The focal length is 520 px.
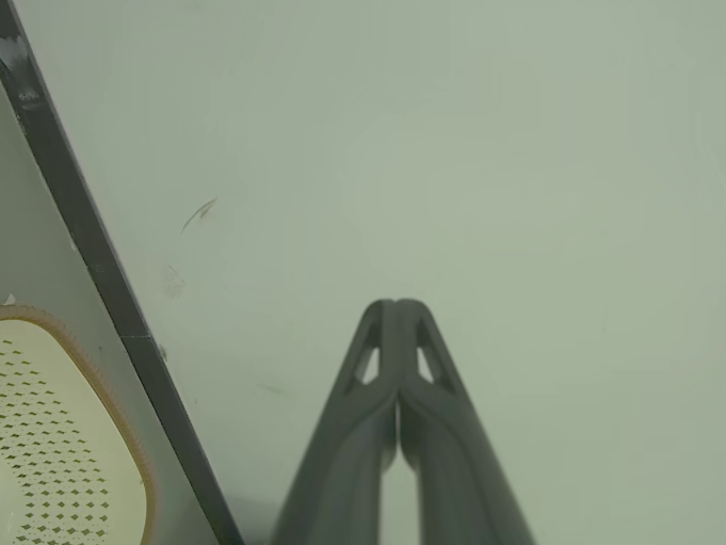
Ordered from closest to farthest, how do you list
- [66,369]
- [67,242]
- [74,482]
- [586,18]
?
[586,18] < [66,369] < [74,482] < [67,242]

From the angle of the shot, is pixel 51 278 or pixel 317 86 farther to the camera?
pixel 51 278

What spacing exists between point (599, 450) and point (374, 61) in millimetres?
525

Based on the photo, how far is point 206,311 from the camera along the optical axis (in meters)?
0.642

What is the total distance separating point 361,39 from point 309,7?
0.167 ft

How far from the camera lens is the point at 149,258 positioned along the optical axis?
24.21 inches

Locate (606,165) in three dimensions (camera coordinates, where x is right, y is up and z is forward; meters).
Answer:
(0.216, 0.094, 0.446)

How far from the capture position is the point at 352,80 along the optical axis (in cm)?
45.8

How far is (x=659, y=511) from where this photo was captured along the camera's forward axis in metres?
0.665

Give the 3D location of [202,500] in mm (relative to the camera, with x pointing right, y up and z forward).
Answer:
(-239, -340, 812)

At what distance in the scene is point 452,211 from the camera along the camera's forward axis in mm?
505

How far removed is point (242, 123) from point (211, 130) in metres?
0.034

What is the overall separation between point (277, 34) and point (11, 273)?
35.3cm

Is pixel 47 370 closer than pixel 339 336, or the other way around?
pixel 47 370

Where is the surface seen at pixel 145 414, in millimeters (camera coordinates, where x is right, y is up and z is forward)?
(-286, -187, 719)

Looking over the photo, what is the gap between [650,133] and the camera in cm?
42.2

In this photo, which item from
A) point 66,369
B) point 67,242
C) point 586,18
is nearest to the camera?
point 586,18

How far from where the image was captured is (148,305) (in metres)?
0.655

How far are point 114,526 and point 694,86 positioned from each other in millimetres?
641

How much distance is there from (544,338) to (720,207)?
0.710 feet

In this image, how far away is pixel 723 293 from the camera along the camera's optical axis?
1.580ft

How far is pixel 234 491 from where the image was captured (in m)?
0.826

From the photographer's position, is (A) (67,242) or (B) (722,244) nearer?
(B) (722,244)
